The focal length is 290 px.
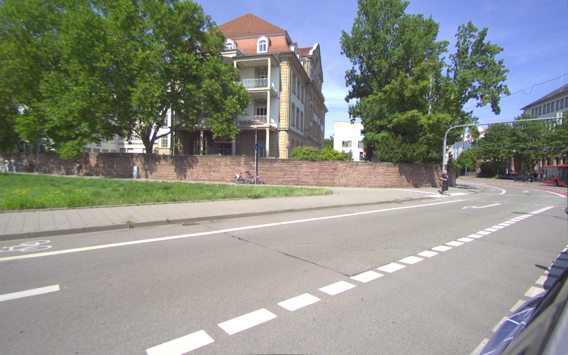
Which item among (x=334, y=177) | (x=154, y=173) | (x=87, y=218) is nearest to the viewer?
(x=87, y=218)

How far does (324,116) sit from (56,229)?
68653mm

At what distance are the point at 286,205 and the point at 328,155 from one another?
14.7 metres

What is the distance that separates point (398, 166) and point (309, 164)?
8.77 meters

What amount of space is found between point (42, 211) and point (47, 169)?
3053 cm

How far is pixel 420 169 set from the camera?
94.9ft

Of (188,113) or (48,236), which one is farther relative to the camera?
(188,113)

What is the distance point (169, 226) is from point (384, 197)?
13.0m

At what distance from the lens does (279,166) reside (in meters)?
25.2

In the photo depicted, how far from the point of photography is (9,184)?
1564cm

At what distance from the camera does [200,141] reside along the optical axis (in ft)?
123

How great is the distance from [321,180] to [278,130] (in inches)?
548

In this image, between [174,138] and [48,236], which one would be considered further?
[174,138]

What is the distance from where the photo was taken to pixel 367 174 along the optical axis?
26322 millimetres

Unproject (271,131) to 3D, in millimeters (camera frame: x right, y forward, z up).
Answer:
(-1174, 37778, 5324)

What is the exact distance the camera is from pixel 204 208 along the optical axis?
415 inches

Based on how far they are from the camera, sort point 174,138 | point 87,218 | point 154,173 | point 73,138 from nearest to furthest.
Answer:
point 87,218 < point 154,173 < point 73,138 < point 174,138

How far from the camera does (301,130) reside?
1812 inches

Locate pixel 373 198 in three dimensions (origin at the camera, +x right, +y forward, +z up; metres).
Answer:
(5.20, 16.40, -1.31)

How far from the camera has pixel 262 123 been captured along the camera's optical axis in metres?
38.2

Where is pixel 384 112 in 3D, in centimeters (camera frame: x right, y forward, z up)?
(1047, 2941, 592)

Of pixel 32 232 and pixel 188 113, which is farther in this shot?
pixel 188 113

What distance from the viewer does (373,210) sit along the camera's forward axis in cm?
1213
